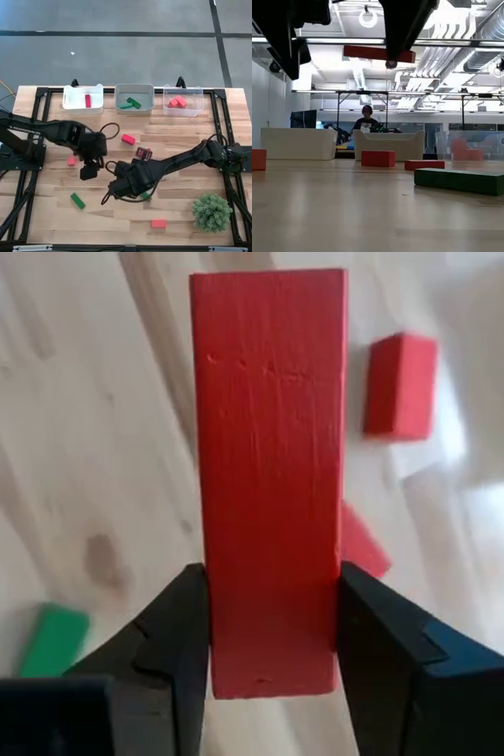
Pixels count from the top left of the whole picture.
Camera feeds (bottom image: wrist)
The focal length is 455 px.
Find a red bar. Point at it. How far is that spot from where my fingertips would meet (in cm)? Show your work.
Where the fingertips would meet: pixel (269, 582), depth ≈ 10.9 cm
Red bar: pixel (267, 462), depth ≈ 9.3 cm
Forward = object depth − fingertip depth = 9.3 − 10.9 = -1.6 cm
Right of the fingertips ≈ -0.2 cm
Down from the fingertips ≈ -2.7 cm
Total distance = √(forward² + right² + down²) = √((-1.6)² + (-0.2)² + (-2.7)²) = 3.1 cm
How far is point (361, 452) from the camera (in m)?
0.294
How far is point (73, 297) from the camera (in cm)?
22.9
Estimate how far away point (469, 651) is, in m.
0.064
